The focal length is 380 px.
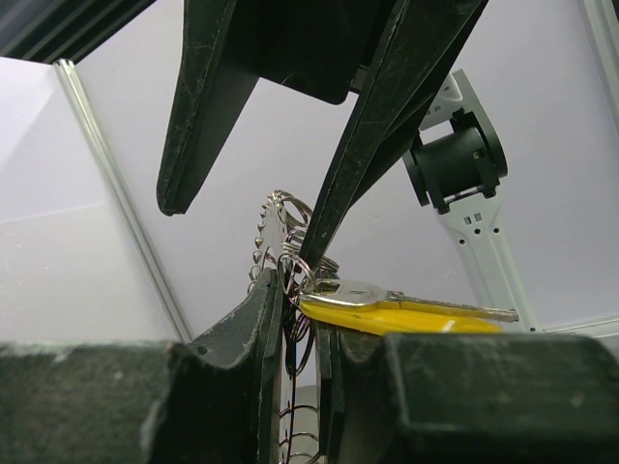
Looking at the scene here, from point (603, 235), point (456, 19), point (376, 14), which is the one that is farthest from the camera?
point (603, 235)

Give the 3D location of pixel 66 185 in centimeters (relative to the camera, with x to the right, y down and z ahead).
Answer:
(-54.6, -11.0, 84.1)

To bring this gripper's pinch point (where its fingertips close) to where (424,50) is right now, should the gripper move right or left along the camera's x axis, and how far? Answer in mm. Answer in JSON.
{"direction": "right", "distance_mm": 32}

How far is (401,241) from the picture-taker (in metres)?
0.739

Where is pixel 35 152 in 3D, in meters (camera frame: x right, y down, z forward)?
(-0.588, -0.175, 0.802)

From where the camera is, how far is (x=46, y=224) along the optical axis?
780 mm

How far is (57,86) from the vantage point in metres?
0.888

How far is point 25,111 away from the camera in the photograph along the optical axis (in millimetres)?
807

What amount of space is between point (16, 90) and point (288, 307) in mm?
976

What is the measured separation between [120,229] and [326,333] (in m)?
0.964

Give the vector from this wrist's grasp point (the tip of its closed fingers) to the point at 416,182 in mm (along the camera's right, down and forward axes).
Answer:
(111, -71, 237)

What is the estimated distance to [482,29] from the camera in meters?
0.620

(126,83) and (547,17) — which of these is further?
(126,83)

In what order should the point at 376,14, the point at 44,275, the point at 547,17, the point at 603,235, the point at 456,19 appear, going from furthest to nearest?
the point at 44,275 → the point at 603,235 → the point at 547,17 → the point at 376,14 → the point at 456,19

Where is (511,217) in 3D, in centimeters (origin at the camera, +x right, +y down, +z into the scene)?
(35.5, -2.9, 66.7)

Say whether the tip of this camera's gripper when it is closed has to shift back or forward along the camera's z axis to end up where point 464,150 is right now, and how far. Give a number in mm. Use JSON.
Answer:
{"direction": "forward", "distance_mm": 222}

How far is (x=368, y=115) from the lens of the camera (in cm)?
9.8

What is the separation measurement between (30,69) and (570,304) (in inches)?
47.63

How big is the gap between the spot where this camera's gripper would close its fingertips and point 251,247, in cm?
72.3

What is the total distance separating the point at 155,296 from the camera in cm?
95.8

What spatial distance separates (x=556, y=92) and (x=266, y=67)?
0.636 m

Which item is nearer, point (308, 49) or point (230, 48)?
point (230, 48)

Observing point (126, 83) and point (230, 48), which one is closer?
point (230, 48)

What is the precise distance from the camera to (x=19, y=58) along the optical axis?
88.4 cm

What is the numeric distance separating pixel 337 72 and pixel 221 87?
54 mm

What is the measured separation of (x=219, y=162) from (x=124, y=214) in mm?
299

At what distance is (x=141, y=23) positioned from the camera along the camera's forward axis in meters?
0.826
